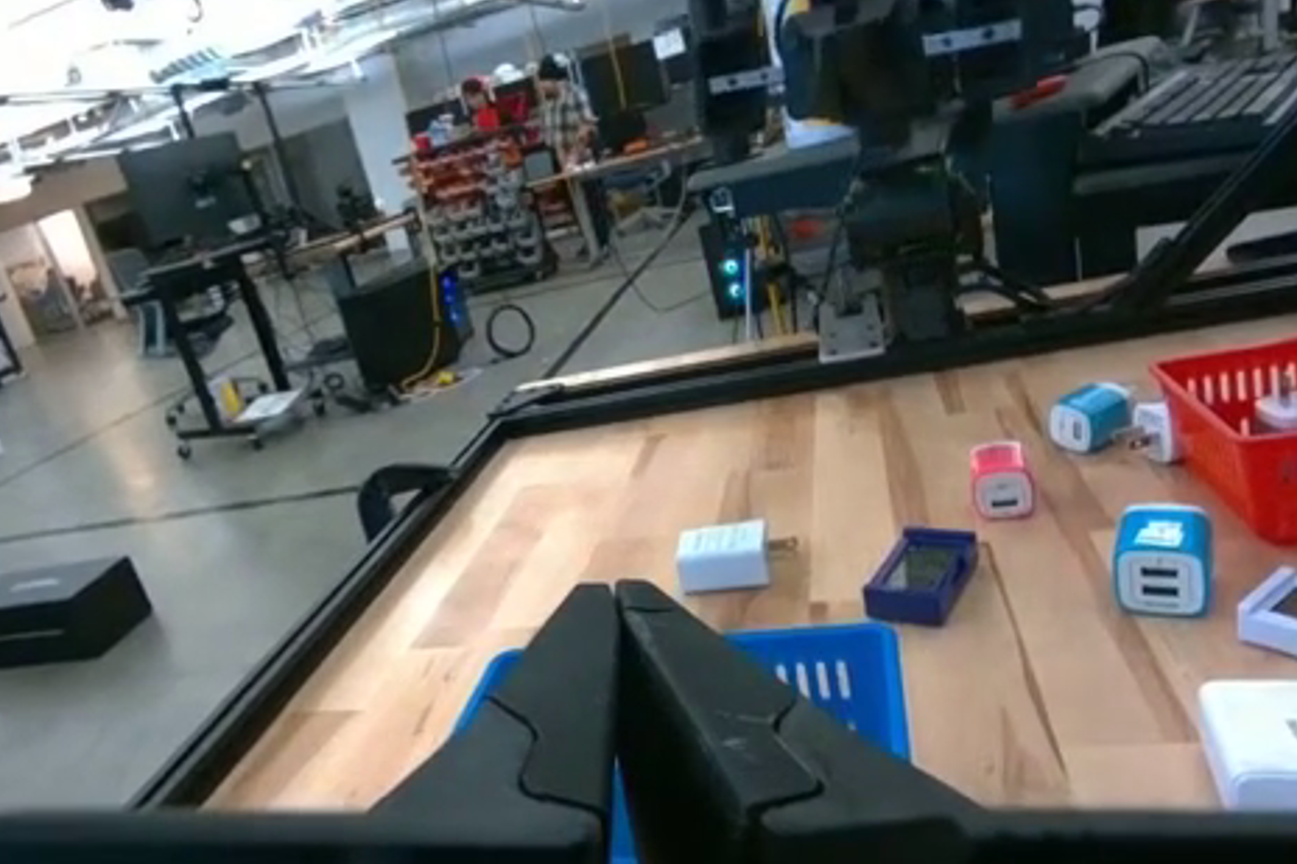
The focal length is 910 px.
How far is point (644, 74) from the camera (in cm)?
471.3
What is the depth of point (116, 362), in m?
5.573
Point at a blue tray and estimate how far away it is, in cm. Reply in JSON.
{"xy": [837, 661], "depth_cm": 31.6}
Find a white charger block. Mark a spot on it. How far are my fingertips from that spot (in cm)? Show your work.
Where the fingertips would meet: at (615, 617), depth ≈ 11.0 cm
White charger block: at (725, 552), depth ≈ 47.6 cm
Forward = object depth - fingertip depth = 47.6 - 11.0 = 36.6 cm
Right of the fingertips ≈ 9.2 cm
Down from the fingertips ≈ 3.0 cm
Distance = √(forward² + right² + down²) = √(36.6² + 9.2² + 3.0²) = 37.9 cm
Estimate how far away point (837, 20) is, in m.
0.476
